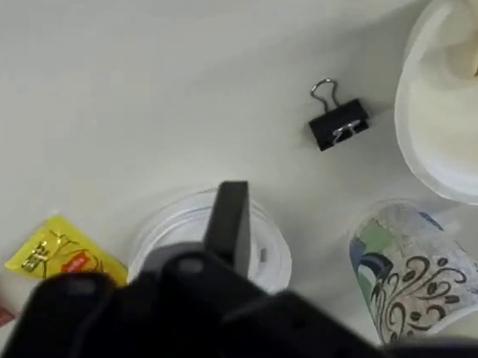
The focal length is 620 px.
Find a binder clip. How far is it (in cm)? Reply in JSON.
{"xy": [342, 123], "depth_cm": 35.0}
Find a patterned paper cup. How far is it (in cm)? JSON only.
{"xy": [431, 295], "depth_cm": 31.5}
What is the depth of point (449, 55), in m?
0.359
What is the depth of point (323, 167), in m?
0.380
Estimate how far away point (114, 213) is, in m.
0.353
